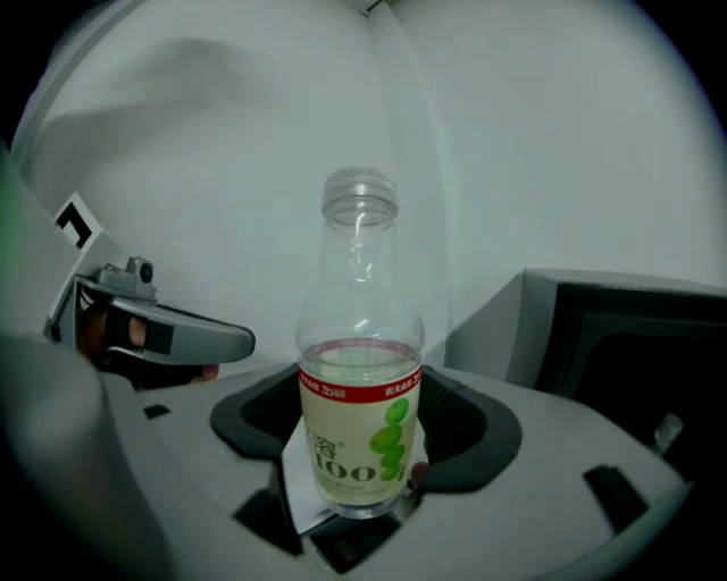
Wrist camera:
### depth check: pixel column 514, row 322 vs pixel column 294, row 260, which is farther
pixel column 514, row 322

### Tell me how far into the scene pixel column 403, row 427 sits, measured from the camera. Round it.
approximately 0.06 meters

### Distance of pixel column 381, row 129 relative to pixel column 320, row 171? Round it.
approximately 0.29 meters

